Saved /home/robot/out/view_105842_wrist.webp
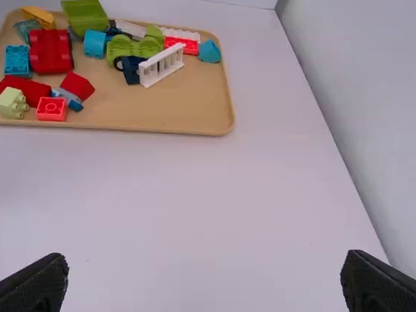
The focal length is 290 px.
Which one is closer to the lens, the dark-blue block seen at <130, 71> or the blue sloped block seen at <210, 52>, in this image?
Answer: the dark-blue block
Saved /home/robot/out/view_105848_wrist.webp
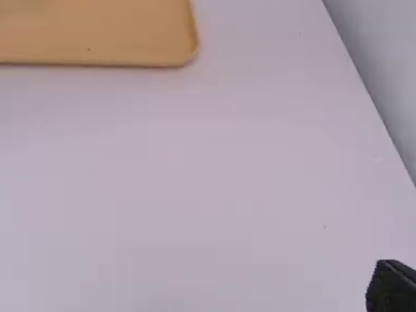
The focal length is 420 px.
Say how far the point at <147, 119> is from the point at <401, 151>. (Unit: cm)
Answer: 27.5 centimetres
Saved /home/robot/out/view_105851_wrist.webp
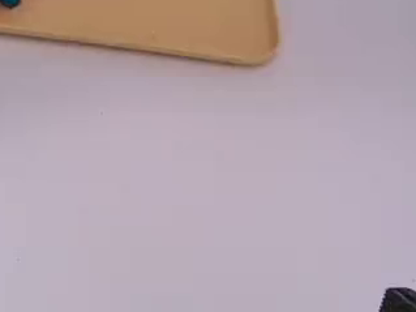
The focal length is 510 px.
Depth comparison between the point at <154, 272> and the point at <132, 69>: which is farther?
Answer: the point at <132, 69>
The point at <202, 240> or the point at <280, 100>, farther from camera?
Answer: the point at <280, 100>
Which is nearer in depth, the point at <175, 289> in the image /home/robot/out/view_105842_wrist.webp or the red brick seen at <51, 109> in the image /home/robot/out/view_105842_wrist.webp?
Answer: the point at <175, 289> in the image /home/robot/out/view_105842_wrist.webp
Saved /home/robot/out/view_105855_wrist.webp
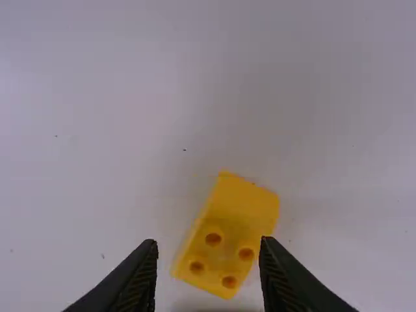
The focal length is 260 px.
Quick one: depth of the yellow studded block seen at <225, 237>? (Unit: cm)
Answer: 11.1 centimetres
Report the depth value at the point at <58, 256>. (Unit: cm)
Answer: 14.1 centimetres
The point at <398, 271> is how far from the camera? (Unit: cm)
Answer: 13.3 centimetres
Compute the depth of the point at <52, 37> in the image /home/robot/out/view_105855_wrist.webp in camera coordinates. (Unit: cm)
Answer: 11.1 centimetres
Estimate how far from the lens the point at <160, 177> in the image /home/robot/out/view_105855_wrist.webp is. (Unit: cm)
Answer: 12.5 centimetres
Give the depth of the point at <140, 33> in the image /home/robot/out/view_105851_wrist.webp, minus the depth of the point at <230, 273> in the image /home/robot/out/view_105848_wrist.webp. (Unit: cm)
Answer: 10.8 centimetres
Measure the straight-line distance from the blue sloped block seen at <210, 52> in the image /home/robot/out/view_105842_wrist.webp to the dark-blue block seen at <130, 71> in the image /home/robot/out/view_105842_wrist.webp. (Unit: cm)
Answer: 16.3 centimetres
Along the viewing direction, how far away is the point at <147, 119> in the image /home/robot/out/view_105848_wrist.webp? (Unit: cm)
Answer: 37.8 centimetres
